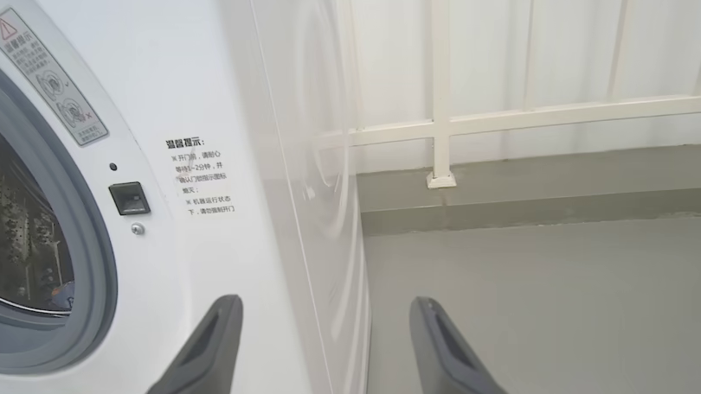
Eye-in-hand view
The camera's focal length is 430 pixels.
Operator: Compute the norm of the vector from the spot at (136, 78) to the spot at (173, 168). (Unit: m)
Robot: Roughly 0.049 meters
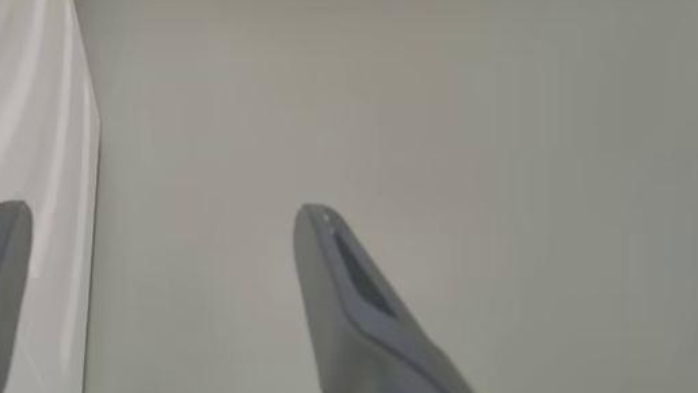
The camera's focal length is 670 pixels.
Operator: Compute the norm of the vector from the spot at (145, 355) to the spot at (445, 80). (Unit: m)
Robot: Roughly 0.448 meters
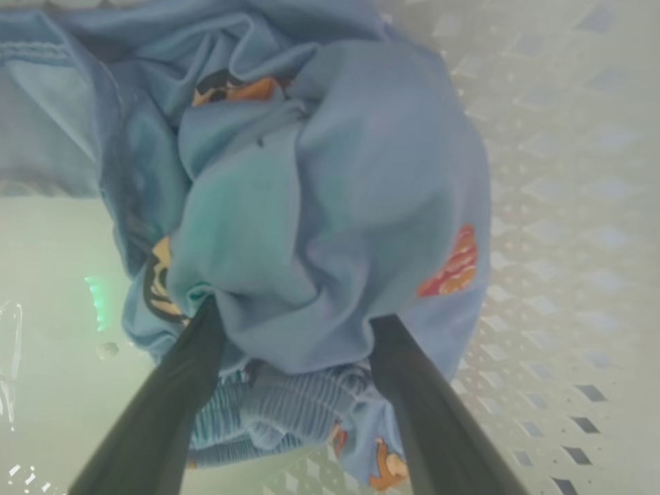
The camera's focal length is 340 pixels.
Operator: Compute the norm of the vector from the spot at (62, 269) to the spot at (78, 426). (Unit: m)
Robot: Roughly 0.068 meters
